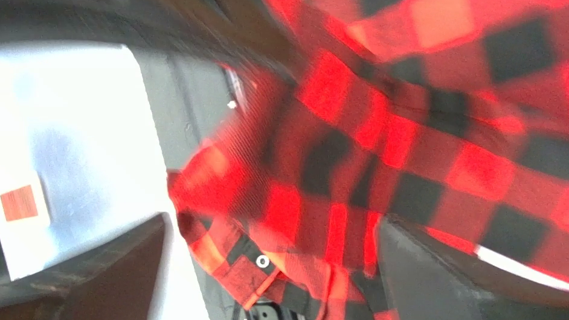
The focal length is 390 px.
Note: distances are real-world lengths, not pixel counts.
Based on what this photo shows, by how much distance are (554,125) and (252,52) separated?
0.23 m

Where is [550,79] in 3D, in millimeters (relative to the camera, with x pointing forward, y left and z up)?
(263, -176, 53)

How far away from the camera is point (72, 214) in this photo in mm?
562

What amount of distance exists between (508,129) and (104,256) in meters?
0.28

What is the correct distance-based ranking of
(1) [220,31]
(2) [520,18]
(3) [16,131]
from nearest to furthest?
(1) [220,31], (2) [520,18], (3) [16,131]

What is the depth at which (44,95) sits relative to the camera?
562 millimetres

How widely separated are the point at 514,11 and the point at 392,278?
8.98 inches

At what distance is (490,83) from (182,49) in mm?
236

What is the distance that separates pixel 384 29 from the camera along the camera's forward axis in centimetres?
31.5

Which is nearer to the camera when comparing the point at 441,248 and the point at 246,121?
the point at 441,248

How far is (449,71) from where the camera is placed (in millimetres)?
294

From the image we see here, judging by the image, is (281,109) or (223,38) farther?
(281,109)

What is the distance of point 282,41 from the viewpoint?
0.15m

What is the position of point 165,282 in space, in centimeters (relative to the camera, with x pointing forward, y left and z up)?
(47.4, 14.9, -15.3)

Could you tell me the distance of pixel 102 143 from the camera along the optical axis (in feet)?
1.65

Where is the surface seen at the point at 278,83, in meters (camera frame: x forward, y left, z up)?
(0.161, 0.002, 0.031)

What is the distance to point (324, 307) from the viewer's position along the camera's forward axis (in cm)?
33.4

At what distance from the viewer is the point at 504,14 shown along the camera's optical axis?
0.27 meters

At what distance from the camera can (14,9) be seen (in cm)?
9.4

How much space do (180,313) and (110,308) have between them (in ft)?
1.33

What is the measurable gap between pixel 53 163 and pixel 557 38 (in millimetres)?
615

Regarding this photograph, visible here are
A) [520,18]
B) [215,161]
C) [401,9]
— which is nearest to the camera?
[215,161]

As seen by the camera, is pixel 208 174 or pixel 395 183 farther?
pixel 395 183
